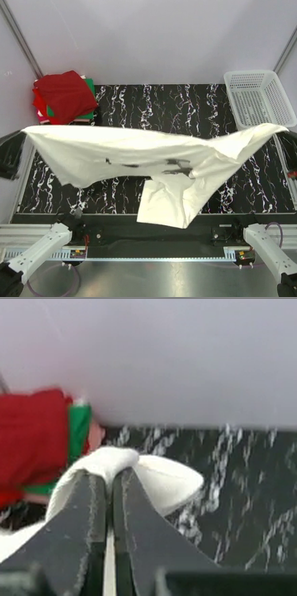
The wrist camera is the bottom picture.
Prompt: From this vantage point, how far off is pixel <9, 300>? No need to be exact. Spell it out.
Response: one thousand thirty-six millimetres

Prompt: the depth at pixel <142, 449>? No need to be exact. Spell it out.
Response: one thousand eighty-six millimetres

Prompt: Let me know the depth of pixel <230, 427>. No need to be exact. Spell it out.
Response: one thousand fifty-three millimetres

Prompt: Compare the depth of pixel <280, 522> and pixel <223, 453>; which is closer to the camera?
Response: pixel <280, 522>

